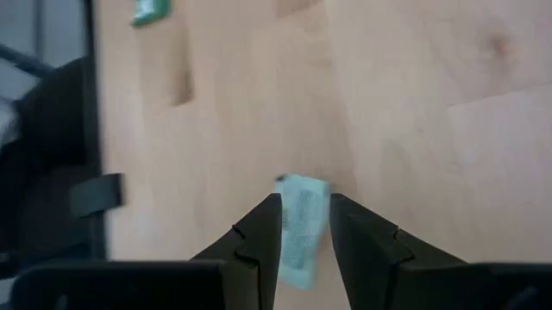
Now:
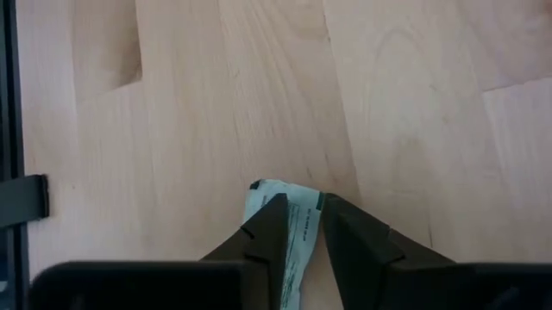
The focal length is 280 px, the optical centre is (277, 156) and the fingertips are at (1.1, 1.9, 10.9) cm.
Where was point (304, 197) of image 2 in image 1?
[316, 187]
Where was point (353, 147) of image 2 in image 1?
[352, 149]
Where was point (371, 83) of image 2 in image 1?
[365, 100]
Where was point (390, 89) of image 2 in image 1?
[379, 105]
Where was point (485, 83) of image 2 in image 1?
[449, 100]
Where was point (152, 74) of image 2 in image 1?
[202, 96]
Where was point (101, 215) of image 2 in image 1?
[162, 203]
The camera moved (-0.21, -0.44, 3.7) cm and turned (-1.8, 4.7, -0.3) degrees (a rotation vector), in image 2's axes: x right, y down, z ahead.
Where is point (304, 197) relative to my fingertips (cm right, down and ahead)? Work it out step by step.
In image 1: (316, 187)
Lens distortion: small
With the camera's turn undone = (316, 187) rotated by (1.8, -4.7, 0.3) degrees = (293, 178)
Parallax in y = 178 - 197 = -19 px
Pixels from centre = 178 - 156 = 22 px
Depth = (focal length · move down - pixels from centre · move ahead) / parallax = (280 · (-0.44) - 22 · 3.7) / (-19) = (-123.2 - 81.4) / (-19) = -204.6 / (-19) = 10.8 cm
Right of the camera = (x - centre x) · depth / focal length = (304 - 277) · 10.8 / 280 = 1.0 cm
Down from the camera = (y - centre y) · depth / focal length = (197 - 156) · 10.8 / 280 = 1.6 cm
Offset = (right, down, depth) - fingertips = (1.0, 1.6, 10.8) - (1.1, 1.9, 10.9) = (-0.1, -0.3, -0.1) cm
Between the fingers? yes
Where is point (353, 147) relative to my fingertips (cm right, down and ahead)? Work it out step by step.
In image 1: (352, 149)
Lens distortion: small
With the camera's turn undone = (352, 149) rotated by (1.8, -4.7, 0.3) degrees = (328, 141)
Parallax in x = 328 - 353 = -25 px
Pixels from centre = 328 - 277 = 51 px
Depth = (focal length · move right - pixels from centre · move ahead) / parallax = (280 · (-0.21) - 51 · 3.7) / (-25) = (-58.8 - 188.7) / (-25) = -247.5 / (-25) = 9.9 cm
Right of the camera = (x - centre x) · depth / focal length = (353 - 277) · 9.9 / 280 = 2.7 cm
Down from the camera = (y - centre y) · depth / focal length = (147 - 156) · 9.9 / 280 = -0.3 cm
Offset = (right, down, depth) - fingertips = (2.7, -0.3, 9.9) - (1.1, 1.9, 10.9) = (1.6, -2.2, -1.0) cm
Between the fingers? no
